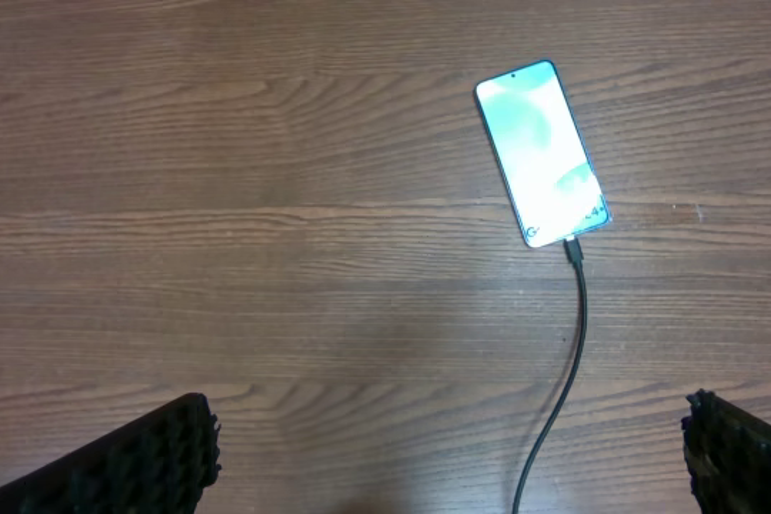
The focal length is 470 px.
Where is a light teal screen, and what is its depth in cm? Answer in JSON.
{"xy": [541, 150], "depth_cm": 40.7}
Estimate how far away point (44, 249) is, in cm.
44.3
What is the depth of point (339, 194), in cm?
42.5
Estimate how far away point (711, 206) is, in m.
0.402
